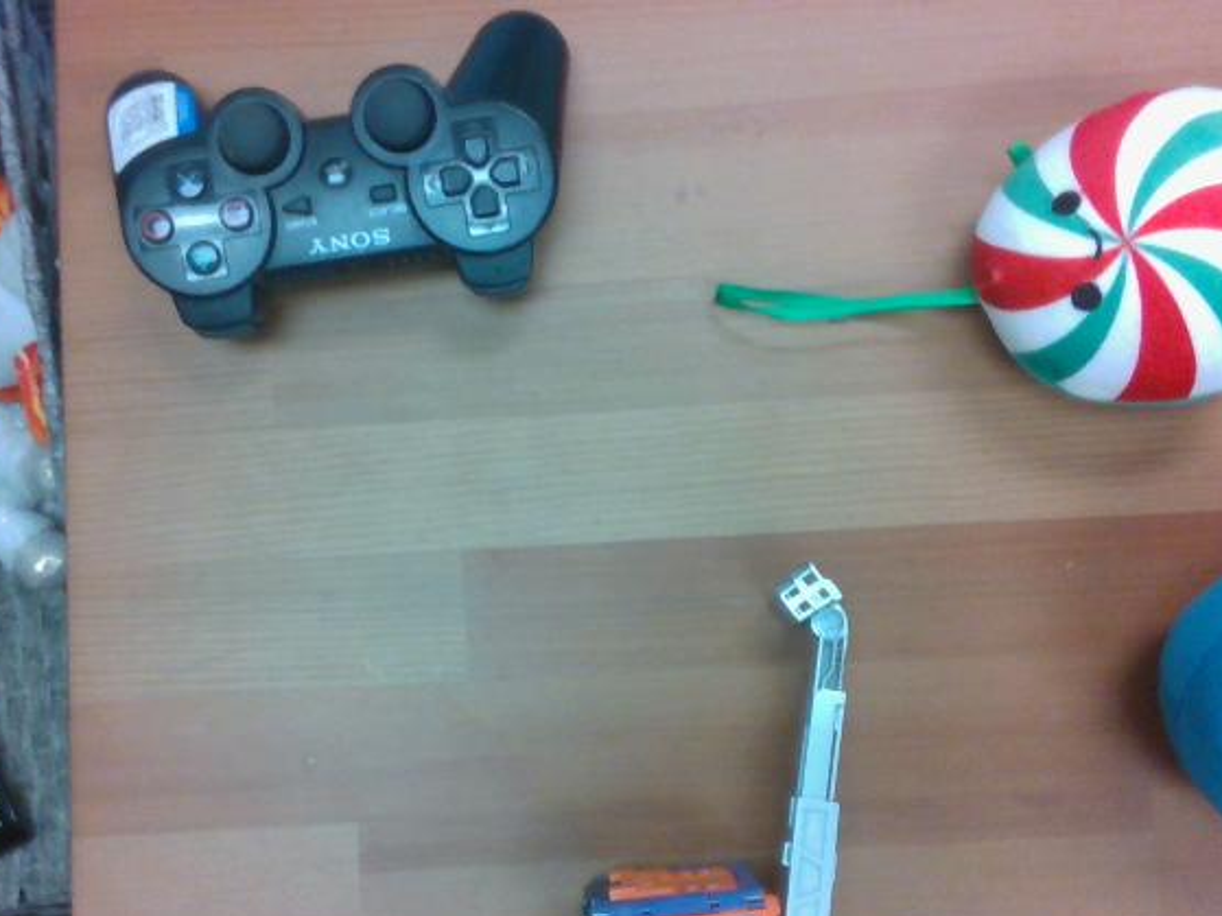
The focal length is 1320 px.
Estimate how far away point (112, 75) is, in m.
0.491
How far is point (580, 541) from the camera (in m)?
0.472
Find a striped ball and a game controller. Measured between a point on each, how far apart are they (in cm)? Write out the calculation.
Striped ball: at (1107, 248), depth ≈ 40.7 cm
Game controller: at (344, 182), depth ≈ 43.4 cm
Offset in the image plane ≈ 23.8 cm
Depth offset = 43.4 - 40.7 = 2.7 cm
Distance = sqrt(offset in the image plane^2 + depth offset^2) = sqrt(23.8^2 + 2.7^2) = 24.0 cm
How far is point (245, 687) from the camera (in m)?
0.470
